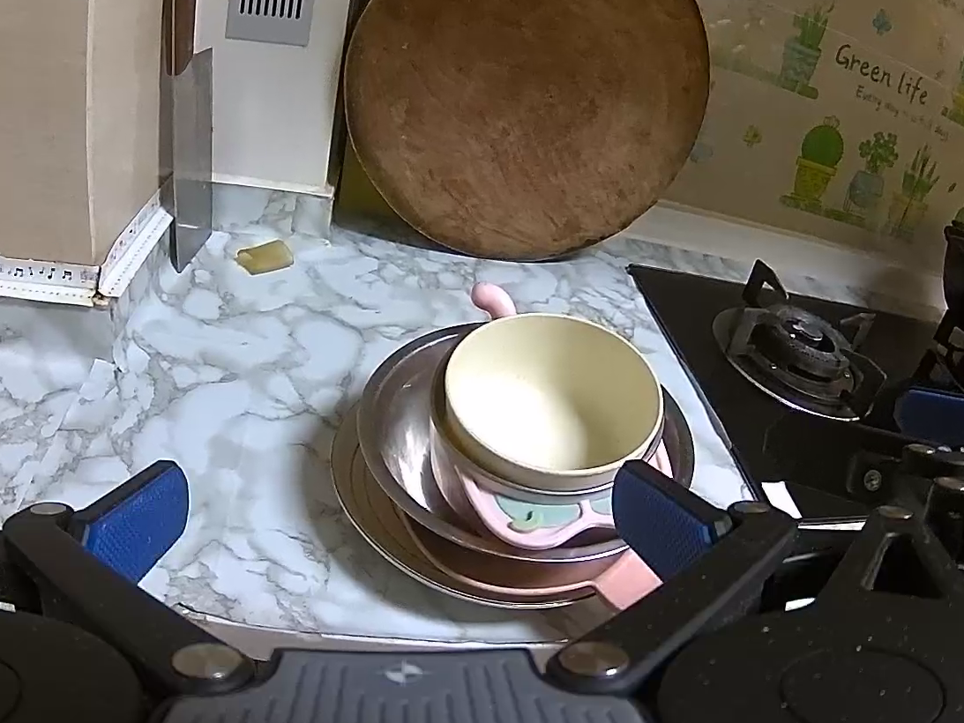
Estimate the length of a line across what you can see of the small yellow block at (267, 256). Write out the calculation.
True size ≈ 5.3 cm
Endpoints: (239, 265), (292, 250)
Apparent size = √((292 - 239)² + (265 - 250)²) = 55 px
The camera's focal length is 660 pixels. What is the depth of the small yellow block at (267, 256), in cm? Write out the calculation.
Distance from the camera = focal length · true size / apparent size = 660 · 5.3 / 55 = 63.6 cm
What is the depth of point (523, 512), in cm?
28.9
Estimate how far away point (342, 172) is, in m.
0.71
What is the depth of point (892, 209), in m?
0.83
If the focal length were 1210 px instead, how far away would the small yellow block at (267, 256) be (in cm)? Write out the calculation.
Distance from the camera = focal length · true size / apparent size = 1210 · 5.3 / 55 = 116.6 cm
